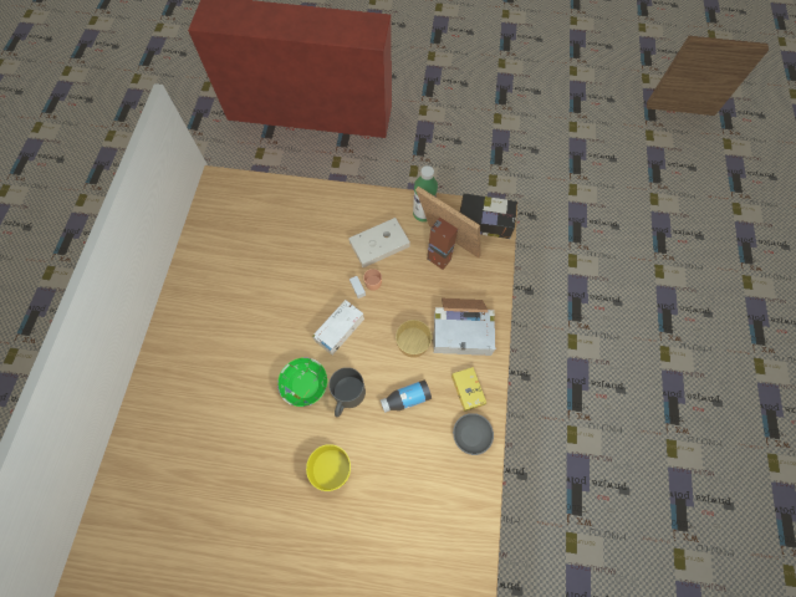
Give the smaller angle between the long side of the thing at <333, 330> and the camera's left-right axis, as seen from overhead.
51 deg
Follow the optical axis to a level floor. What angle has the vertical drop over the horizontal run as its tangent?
68 deg
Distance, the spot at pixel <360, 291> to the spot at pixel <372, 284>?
4.5 centimetres
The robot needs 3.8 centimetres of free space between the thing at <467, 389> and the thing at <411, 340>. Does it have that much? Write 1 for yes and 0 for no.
1
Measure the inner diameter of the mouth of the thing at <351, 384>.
7.2 centimetres
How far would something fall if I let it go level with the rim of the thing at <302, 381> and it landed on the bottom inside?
3.4 centimetres
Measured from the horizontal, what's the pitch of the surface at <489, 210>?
0 deg
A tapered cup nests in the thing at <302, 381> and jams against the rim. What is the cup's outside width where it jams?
10.9 centimetres
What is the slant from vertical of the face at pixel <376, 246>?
85 deg
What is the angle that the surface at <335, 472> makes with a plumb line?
90 deg
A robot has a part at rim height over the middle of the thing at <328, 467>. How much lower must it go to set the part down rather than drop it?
5.5 centimetres
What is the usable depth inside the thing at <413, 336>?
4.0 centimetres
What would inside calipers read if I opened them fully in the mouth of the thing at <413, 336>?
8.0 centimetres
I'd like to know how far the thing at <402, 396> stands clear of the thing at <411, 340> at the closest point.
5.8 centimetres
